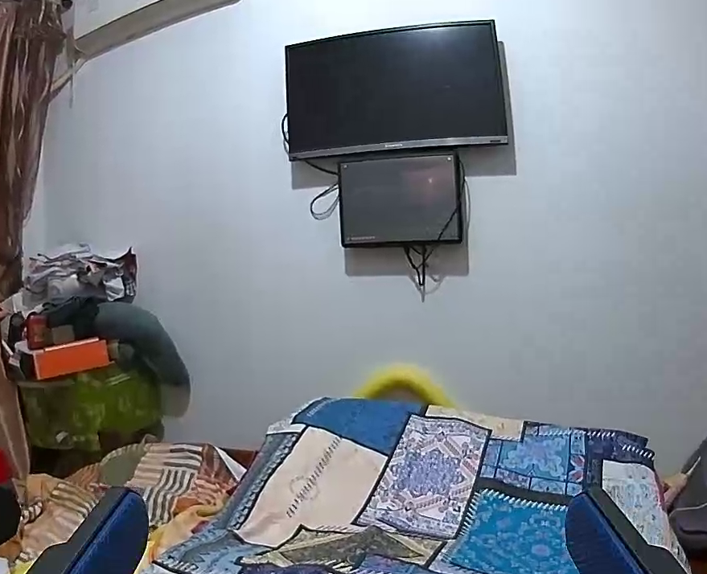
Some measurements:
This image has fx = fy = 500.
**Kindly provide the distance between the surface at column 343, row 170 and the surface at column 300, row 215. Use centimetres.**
Roughly 24cm

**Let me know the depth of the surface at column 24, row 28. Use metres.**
Roughly 1.77m

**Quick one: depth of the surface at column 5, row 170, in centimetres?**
Roughly 179cm

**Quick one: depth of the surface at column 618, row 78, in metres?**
Roughly 1.38m

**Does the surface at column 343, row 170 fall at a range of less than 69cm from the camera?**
No

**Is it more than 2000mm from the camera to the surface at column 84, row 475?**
No

